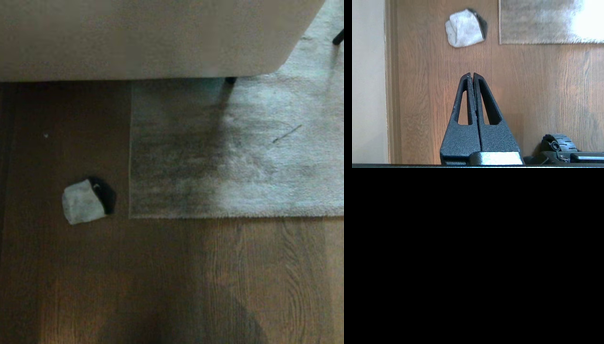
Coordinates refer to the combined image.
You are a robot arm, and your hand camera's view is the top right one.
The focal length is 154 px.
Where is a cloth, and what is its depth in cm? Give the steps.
Position in the image: (464, 29)
Edges: (446, 33), (486, 21)
Span in the image = sqrt((486 - 446)^2 + (33 - 21)^2) = 42 px
Real span ≈ 16.2 cm
Depth = focal length * real span / span in the image = 154 * 16.2 / 42 = 59.4 cm
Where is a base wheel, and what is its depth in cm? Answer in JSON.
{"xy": [559, 142], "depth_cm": 50.2}
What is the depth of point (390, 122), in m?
0.547
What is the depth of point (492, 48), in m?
0.599
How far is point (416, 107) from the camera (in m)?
0.612
